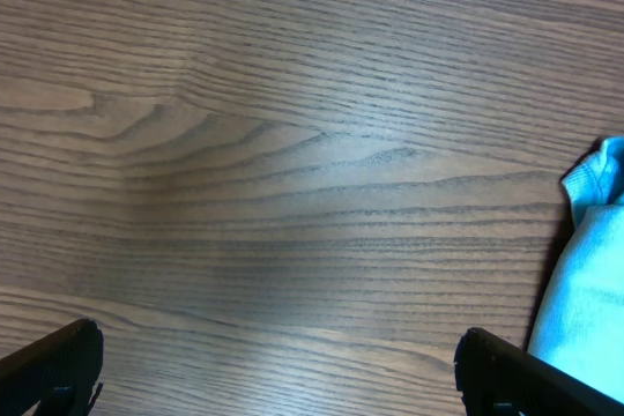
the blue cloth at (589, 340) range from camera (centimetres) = 21
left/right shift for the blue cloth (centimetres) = 18 right
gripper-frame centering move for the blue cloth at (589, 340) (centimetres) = 18 right, 9 down
